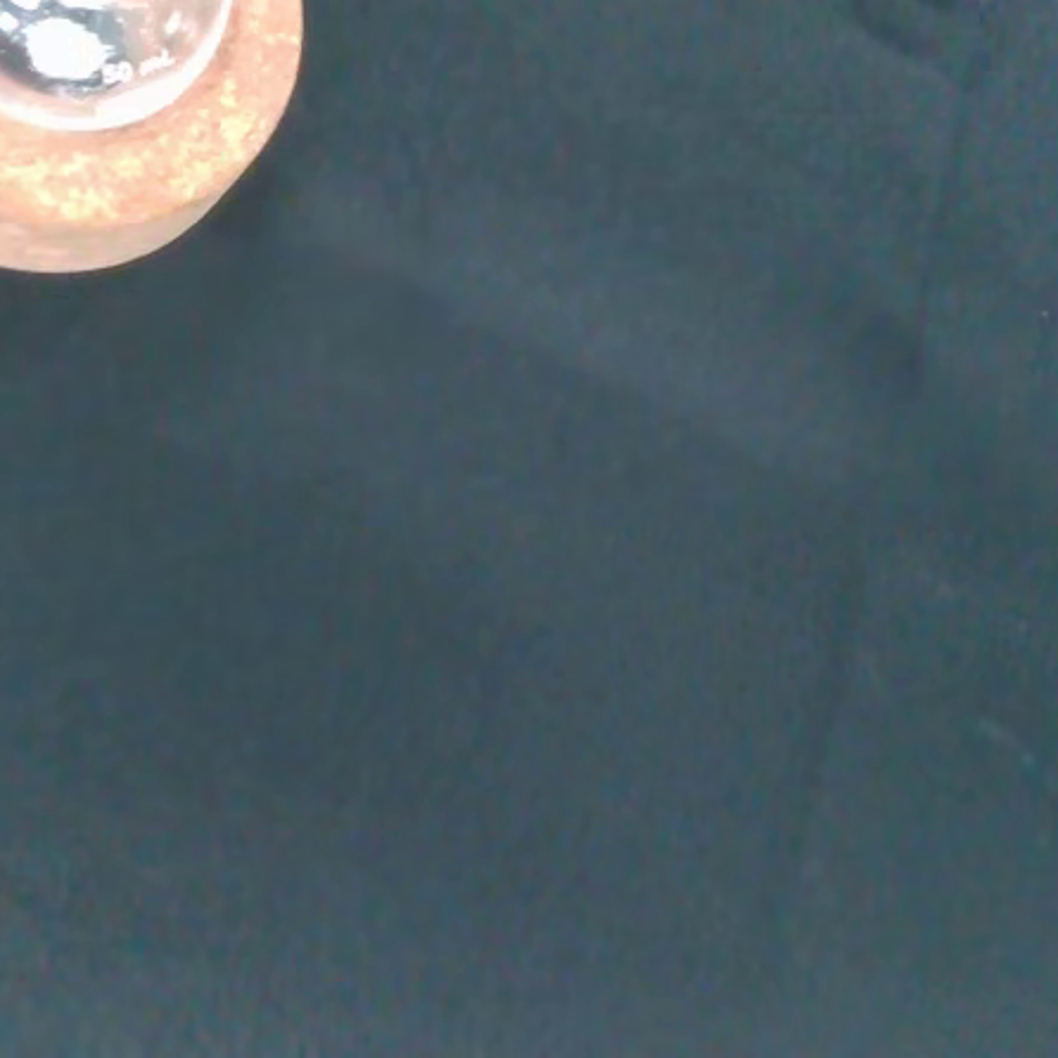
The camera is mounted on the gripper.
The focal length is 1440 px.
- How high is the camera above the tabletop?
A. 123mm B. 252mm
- B
